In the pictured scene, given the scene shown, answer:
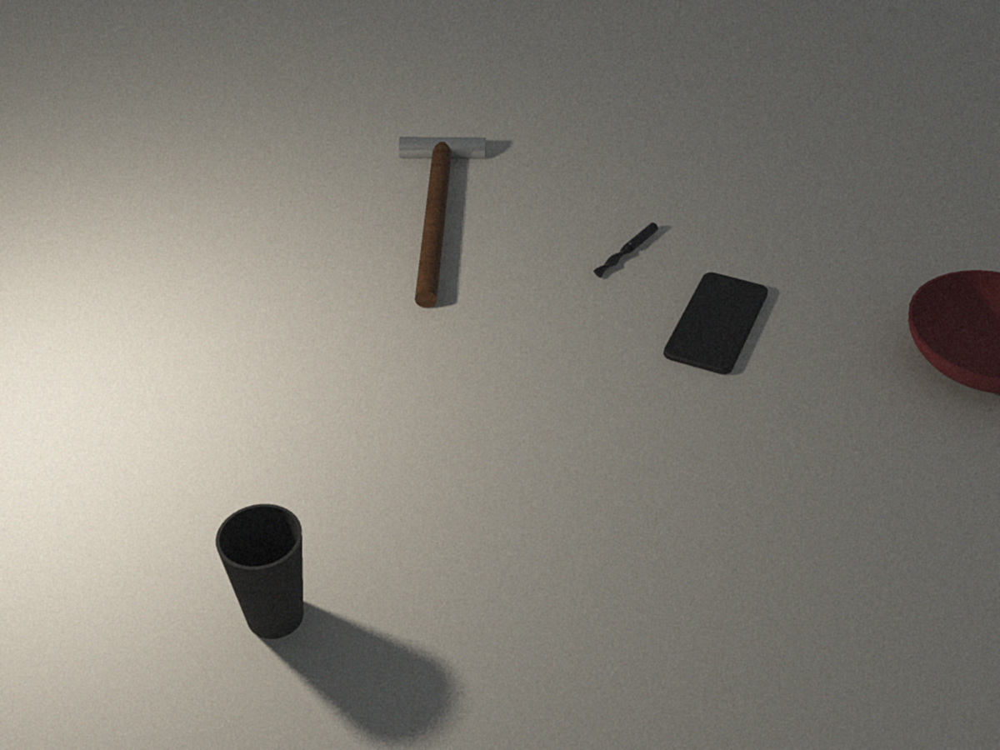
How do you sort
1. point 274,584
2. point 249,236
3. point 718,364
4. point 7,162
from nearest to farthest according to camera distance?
point 274,584 → point 718,364 → point 249,236 → point 7,162

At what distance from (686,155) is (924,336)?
433 mm

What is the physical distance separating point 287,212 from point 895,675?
0.899 m

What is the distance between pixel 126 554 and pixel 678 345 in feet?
1.978

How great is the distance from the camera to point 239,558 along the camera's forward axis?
1.120 meters

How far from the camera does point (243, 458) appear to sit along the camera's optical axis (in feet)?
4.246

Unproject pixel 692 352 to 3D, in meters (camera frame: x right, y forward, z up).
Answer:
(0.205, 1.391, 0.023)

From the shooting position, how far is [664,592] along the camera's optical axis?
1.167m

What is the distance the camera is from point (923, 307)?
4.632 feet

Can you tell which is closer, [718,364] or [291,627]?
[291,627]

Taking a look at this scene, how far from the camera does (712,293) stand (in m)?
1.464

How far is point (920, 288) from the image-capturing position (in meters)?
1.401

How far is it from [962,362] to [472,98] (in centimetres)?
76.2

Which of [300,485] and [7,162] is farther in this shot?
[7,162]

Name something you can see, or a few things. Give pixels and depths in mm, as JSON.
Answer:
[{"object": "phone", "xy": [716, 323], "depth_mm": 1426}, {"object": "hammer", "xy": [436, 202], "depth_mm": 1571}]

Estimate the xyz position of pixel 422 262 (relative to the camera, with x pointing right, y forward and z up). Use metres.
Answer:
(-0.088, 1.487, 0.128)

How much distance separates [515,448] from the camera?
1301 millimetres

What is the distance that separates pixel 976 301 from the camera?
1431mm
